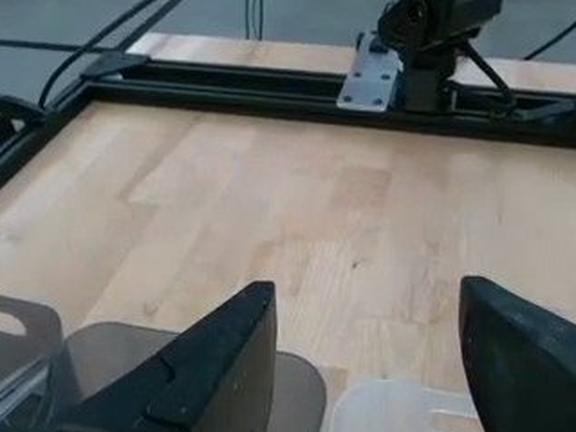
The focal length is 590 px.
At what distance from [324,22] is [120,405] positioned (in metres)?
2.97

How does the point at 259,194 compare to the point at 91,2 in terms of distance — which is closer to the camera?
the point at 259,194

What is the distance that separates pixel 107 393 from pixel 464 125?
1.738 feet

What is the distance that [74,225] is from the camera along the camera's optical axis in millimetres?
495

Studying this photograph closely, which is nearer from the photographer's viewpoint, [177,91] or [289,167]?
[289,167]

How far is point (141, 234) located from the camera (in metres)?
0.48

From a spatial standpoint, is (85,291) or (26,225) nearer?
(85,291)

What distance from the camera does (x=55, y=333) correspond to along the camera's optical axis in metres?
0.32

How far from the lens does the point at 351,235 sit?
0.46m

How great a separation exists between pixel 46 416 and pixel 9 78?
9.270ft

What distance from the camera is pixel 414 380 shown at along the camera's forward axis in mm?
361

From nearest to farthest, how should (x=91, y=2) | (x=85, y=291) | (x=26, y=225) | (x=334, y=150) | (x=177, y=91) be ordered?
(x=85, y=291) < (x=26, y=225) < (x=334, y=150) < (x=177, y=91) < (x=91, y=2)

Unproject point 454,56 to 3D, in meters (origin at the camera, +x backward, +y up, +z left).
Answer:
(-0.539, 0.149, -0.156)

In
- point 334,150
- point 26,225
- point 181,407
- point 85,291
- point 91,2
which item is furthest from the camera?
point 91,2

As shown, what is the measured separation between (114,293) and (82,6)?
11.104 ft

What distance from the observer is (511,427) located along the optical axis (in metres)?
0.08

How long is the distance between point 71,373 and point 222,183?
24.6cm

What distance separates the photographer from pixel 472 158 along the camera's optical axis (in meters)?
0.53

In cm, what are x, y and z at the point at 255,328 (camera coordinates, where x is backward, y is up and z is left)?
(-8.5, -1.6, 0.5)

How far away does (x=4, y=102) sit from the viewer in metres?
0.59

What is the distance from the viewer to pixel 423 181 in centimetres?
50.9

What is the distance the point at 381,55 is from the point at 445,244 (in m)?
0.28

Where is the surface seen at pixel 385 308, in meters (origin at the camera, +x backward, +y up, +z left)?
(-0.407, -0.064, -0.068)
